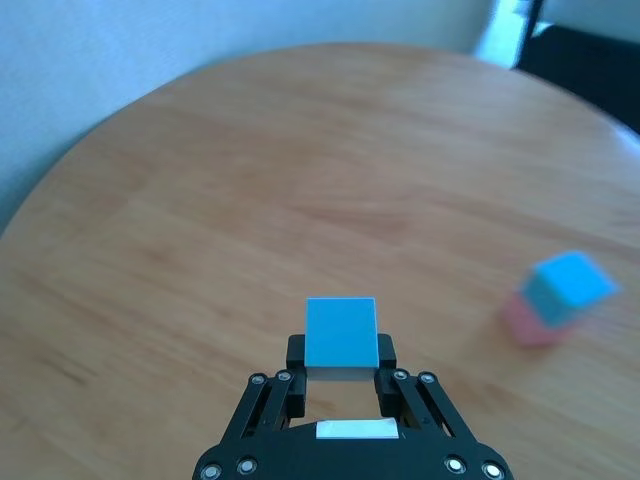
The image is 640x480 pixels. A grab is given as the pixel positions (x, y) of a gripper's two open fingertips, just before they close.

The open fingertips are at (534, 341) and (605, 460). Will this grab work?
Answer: No

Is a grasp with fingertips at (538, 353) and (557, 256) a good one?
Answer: Yes

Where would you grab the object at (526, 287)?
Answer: [[529, 272], [580, 338]]

